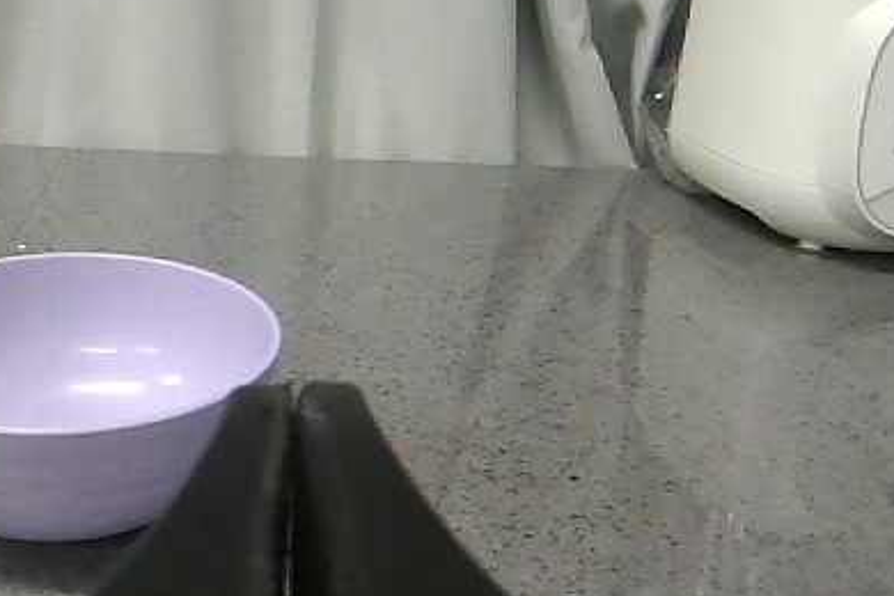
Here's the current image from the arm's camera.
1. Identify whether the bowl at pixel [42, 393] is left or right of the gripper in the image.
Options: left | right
left
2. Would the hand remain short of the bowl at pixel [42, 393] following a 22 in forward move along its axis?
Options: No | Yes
No
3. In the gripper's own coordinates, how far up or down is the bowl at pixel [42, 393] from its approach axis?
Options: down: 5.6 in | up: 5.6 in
down: 5.6 in
